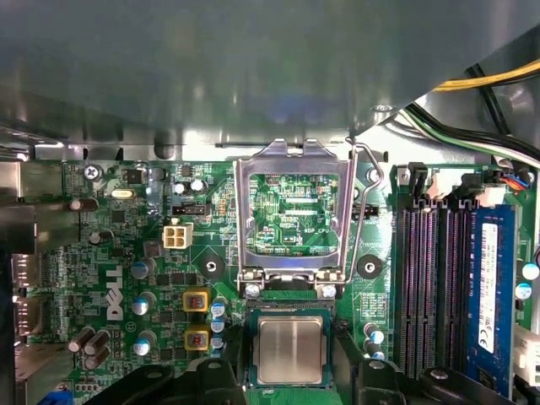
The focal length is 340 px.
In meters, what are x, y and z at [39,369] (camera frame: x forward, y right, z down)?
(0.136, -0.095, 0.067)

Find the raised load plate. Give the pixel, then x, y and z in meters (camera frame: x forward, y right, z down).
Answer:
(294, 212), at (0.158, 0.012, 0.002)

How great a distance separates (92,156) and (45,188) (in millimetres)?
28

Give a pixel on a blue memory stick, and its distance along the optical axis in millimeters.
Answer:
[489,286], 137 millimeters

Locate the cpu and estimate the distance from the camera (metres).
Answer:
(290, 351), 0.153 metres

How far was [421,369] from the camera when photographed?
0.157m

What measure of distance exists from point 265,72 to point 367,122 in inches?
2.20

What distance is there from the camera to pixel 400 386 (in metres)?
0.100

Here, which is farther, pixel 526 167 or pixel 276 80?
pixel 526 167

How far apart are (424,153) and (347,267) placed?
69 mm

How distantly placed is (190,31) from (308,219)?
11.8cm

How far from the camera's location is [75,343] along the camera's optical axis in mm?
147

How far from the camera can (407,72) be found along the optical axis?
6.3 centimetres

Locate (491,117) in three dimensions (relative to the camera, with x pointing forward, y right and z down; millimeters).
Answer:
(166, 112, -45)

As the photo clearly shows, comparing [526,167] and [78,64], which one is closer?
[78,64]

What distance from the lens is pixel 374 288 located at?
15.9 centimetres

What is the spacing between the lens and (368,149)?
0.529 ft

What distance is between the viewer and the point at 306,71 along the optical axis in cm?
6.3

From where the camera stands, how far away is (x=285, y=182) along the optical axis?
15.7 cm
